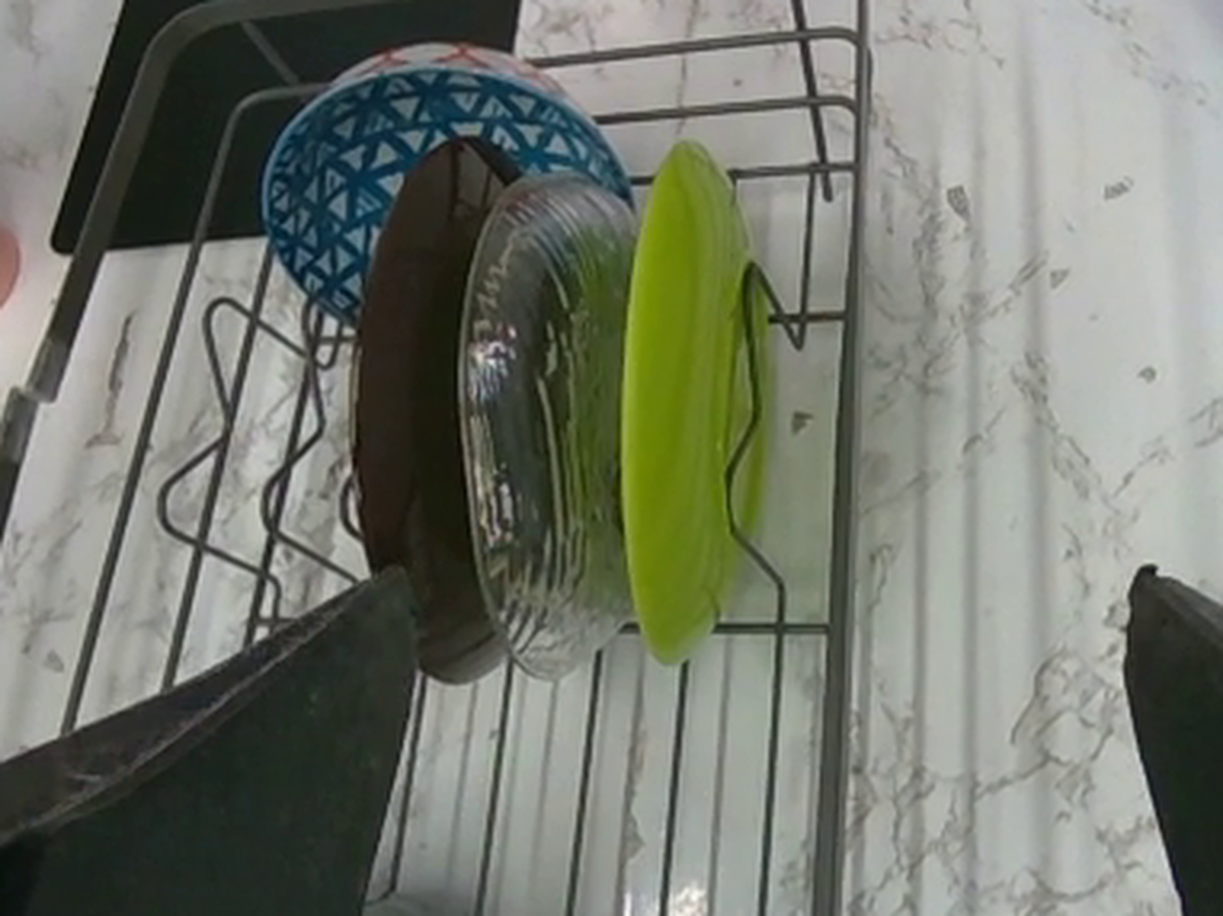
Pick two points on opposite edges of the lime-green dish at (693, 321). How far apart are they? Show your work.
Physical size ≈ 13.6 cm
Edges: (696, 145), (696, 645)
Size in pixels = 645 - 145 = 500 px
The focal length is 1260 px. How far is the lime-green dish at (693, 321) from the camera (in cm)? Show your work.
Distance = focal length * physical size / size in pixels = 1260 * 13.6 / 500 = 34.3 cm
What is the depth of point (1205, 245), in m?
0.429
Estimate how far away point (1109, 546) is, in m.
0.398
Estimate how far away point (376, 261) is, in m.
0.304
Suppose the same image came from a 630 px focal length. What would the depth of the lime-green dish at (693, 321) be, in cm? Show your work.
Distance = focal length * physical size / size in pixels = 630 * 13.6 / 500 = 17.1 cm
